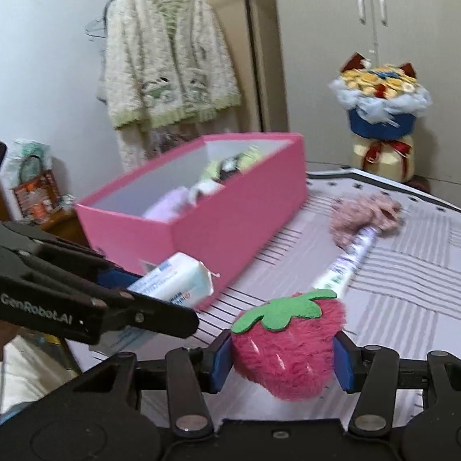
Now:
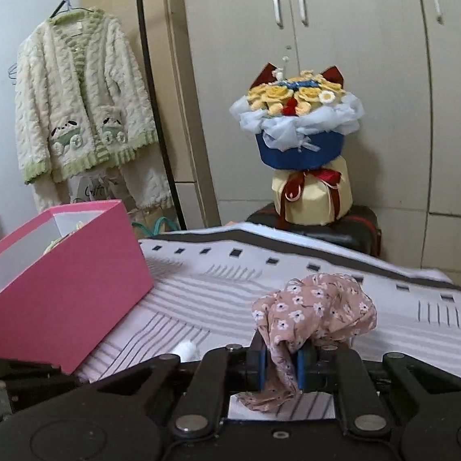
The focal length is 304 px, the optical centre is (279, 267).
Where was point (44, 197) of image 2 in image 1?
[130, 143]
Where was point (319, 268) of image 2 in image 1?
[417, 200]
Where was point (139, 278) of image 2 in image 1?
[304, 190]
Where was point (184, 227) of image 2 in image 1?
hidden
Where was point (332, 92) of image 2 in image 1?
[411, 84]
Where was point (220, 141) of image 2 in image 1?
[301, 110]
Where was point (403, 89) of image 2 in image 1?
[458, 87]
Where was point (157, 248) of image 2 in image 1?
hidden
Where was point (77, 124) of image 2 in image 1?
[169, 81]
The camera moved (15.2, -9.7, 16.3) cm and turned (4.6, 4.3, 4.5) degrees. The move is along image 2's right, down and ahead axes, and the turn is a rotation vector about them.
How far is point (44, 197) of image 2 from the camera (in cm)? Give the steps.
In image 1: (130, 143)
Lens distortion: too large to triangulate
Depth by eye ≈ 79.9 cm
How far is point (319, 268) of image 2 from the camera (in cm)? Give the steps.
In image 1: (417, 200)
Lens distortion: too large to triangulate
Depth by eye ≈ 35.2 cm
